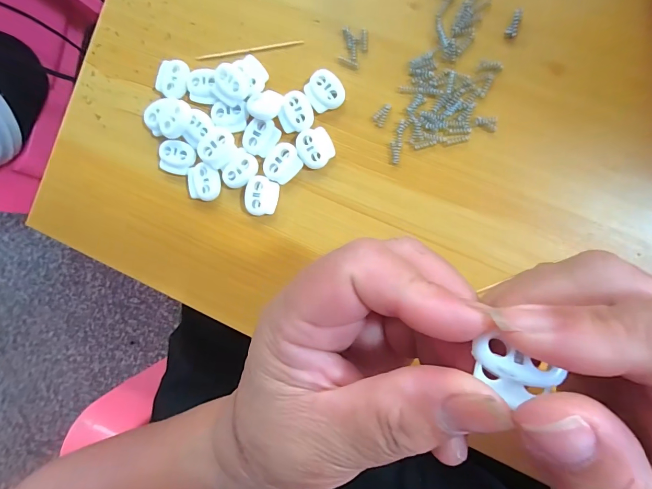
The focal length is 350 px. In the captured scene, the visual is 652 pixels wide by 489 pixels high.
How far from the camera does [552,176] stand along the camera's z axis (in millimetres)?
180

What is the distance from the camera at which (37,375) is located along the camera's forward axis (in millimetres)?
882

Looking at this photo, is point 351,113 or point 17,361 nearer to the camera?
point 351,113

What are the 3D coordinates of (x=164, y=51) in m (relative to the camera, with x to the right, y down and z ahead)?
(-0.097, -0.115, 0.210)

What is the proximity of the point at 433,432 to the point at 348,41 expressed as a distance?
18.9cm

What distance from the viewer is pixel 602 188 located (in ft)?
0.581

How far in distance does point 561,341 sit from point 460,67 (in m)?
0.157

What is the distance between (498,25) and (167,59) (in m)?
0.183

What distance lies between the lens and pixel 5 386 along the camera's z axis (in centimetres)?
90.1

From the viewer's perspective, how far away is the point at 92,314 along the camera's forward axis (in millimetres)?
845

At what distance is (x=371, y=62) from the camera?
0.627 ft

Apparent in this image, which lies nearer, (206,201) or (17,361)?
(206,201)

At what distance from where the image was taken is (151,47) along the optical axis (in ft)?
0.693

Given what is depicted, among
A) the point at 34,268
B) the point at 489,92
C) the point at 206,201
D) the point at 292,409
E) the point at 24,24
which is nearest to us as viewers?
the point at 292,409

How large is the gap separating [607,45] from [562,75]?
2.4 centimetres

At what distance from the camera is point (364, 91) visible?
0.629 ft

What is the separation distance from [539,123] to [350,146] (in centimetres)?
9.7

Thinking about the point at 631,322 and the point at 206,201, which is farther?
the point at 206,201

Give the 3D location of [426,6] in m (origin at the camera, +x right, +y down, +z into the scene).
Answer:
(0.054, -0.127, 0.187)

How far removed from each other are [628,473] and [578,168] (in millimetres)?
147

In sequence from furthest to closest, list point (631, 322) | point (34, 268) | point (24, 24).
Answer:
point (34, 268) → point (24, 24) → point (631, 322)

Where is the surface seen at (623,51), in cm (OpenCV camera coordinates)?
(14.5, -9.4, 17.1)

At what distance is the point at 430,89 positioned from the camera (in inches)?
7.28
